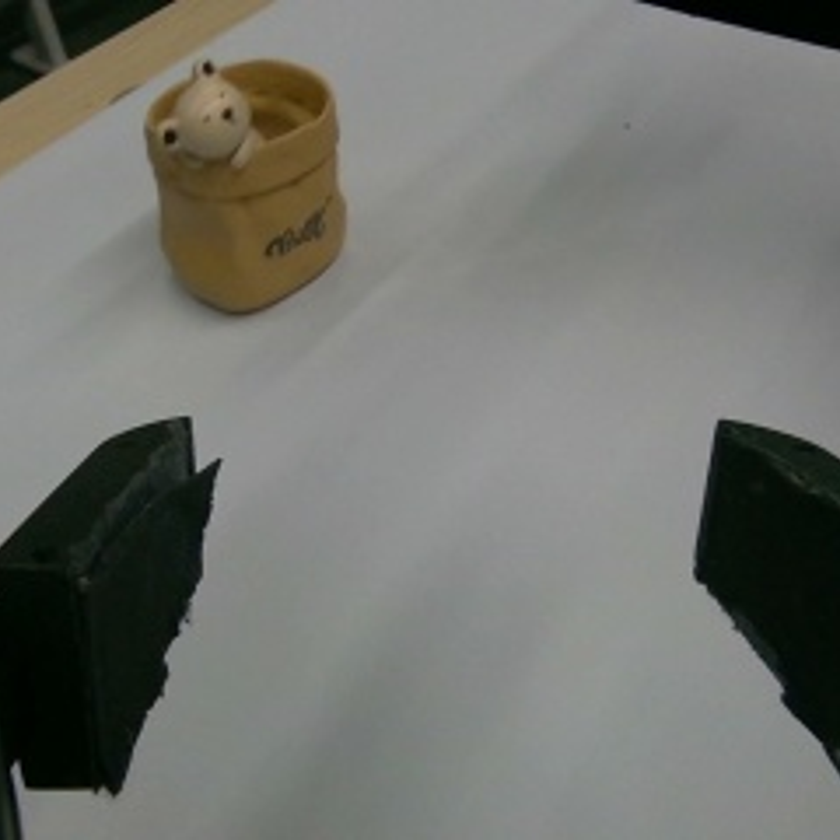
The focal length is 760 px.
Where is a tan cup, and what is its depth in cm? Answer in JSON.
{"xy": [253, 218], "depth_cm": 30.3}
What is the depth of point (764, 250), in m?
0.363
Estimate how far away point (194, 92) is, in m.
0.264
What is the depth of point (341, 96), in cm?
45.0
